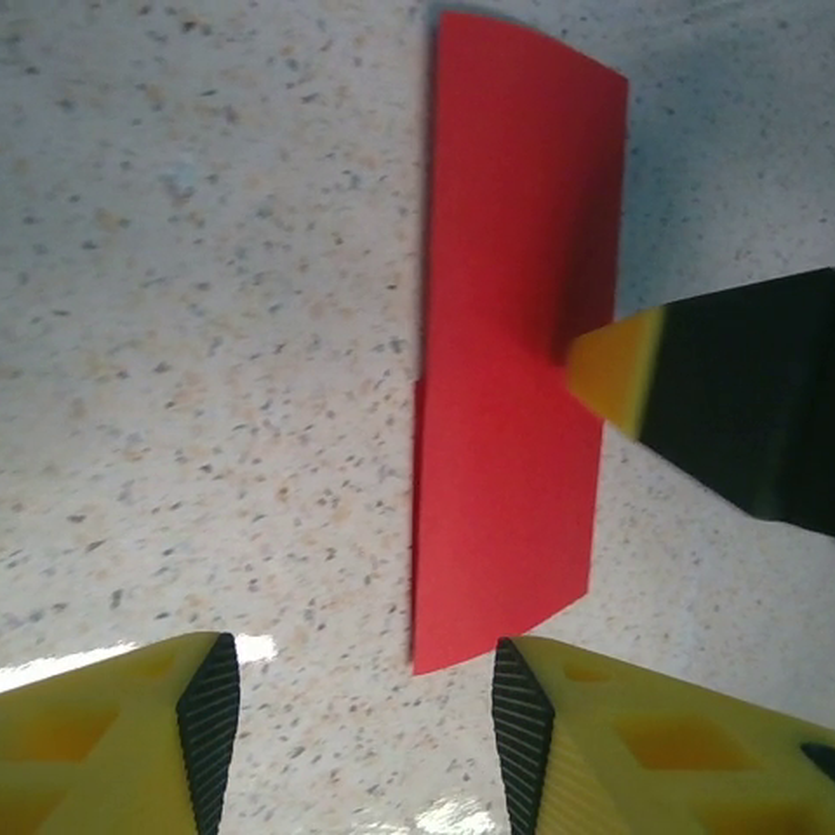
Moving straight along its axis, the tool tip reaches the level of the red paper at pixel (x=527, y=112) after 6.2 in.
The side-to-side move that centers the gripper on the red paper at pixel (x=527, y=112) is 1.9 in right.
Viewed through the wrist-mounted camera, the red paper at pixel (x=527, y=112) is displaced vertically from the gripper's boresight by 2.4 in up.
